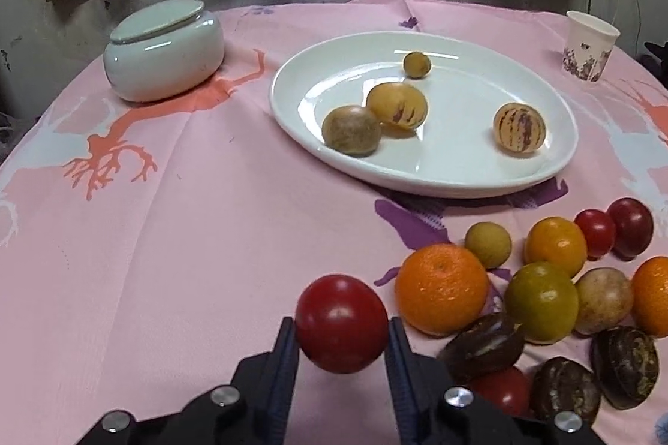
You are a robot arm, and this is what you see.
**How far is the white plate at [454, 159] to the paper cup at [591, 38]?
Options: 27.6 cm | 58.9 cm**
27.6 cm

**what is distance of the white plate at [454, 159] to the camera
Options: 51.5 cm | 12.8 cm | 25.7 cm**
25.7 cm

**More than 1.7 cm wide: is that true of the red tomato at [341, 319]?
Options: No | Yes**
Yes

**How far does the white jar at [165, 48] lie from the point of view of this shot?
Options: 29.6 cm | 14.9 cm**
29.6 cm

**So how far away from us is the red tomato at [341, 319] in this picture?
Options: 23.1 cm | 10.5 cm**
10.5 cm

